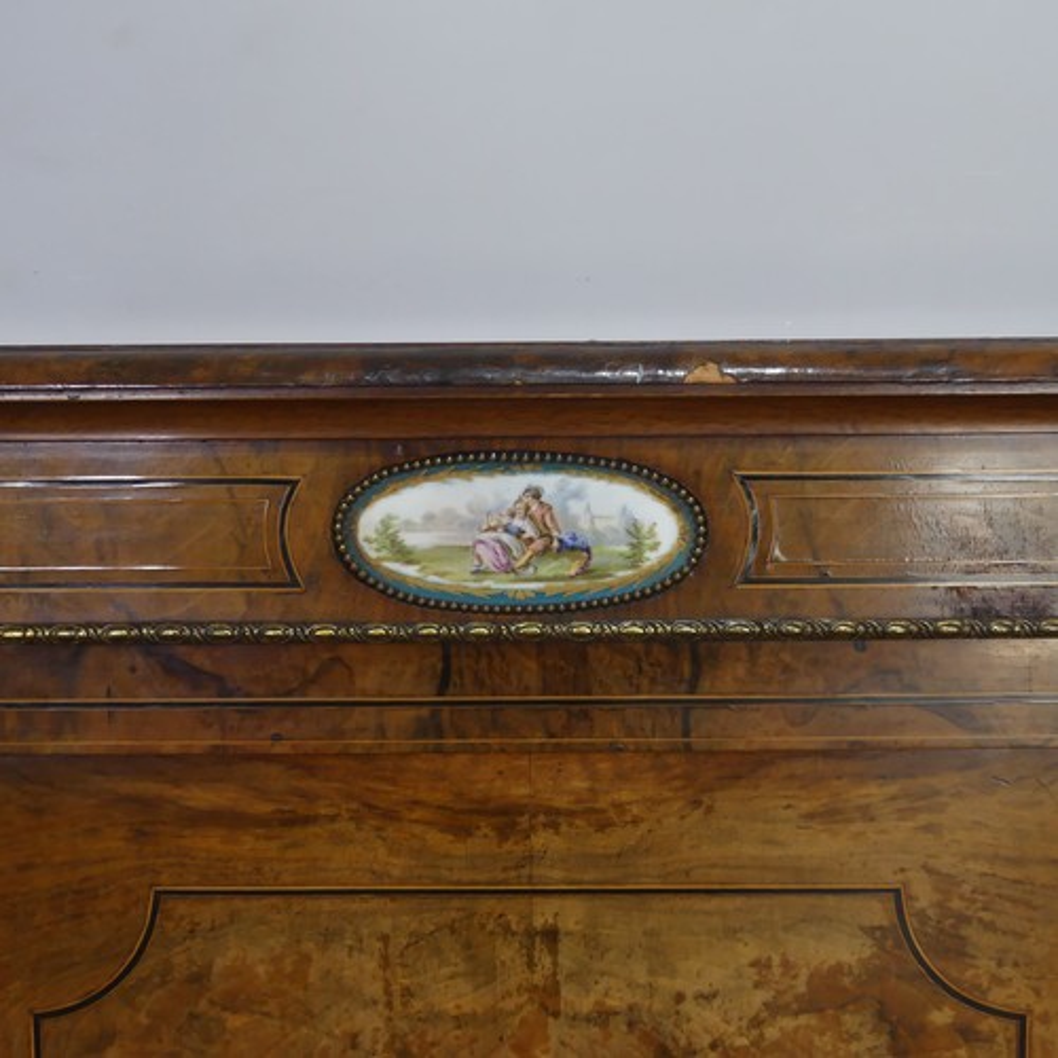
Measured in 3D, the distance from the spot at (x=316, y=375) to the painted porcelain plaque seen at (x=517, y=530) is 82mm.
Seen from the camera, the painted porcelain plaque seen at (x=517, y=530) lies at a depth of 596mm.
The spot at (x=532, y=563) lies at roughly 595mm from the camera.
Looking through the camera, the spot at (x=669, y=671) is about 597mm away.
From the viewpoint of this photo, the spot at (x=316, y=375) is 584mm away.
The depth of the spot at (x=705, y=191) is 610mm.
